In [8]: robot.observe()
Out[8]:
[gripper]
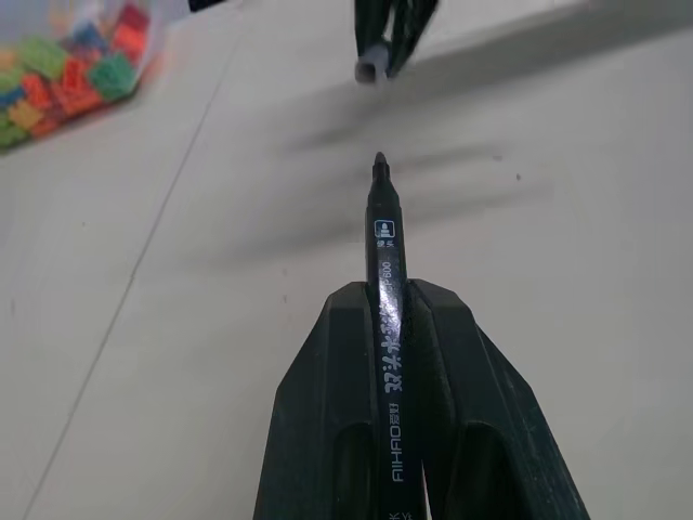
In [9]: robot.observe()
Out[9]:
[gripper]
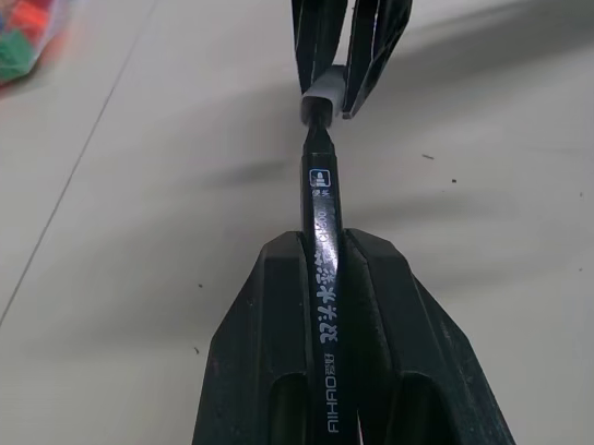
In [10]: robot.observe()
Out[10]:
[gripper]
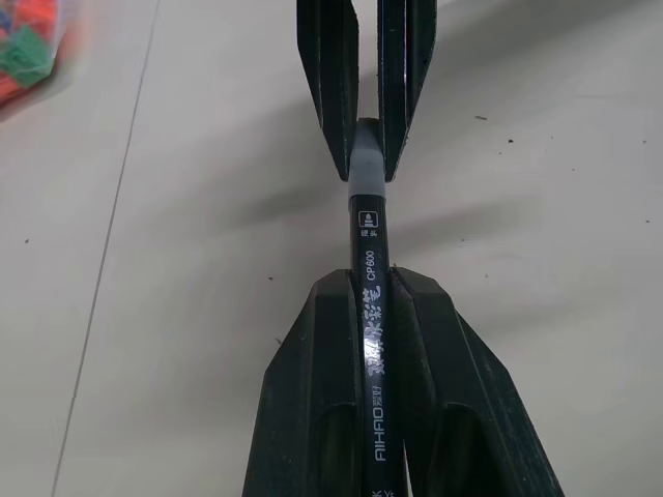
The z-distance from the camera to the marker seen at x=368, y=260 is 93 millimetres.
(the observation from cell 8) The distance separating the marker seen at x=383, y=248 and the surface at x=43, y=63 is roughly 490 millimetres.
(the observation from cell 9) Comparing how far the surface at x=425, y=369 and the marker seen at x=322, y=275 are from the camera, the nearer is the surface at x=425, y=369.
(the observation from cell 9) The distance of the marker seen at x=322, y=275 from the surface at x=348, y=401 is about 23 millimetres.
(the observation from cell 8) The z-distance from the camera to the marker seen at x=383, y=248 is 95 millimetres.
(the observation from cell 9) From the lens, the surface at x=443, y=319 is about 68 millimetres away.
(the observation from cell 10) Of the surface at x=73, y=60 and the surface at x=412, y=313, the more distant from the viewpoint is the surface at x=73, y=60.
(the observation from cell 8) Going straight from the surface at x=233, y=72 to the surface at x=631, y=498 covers 420 millimetres.
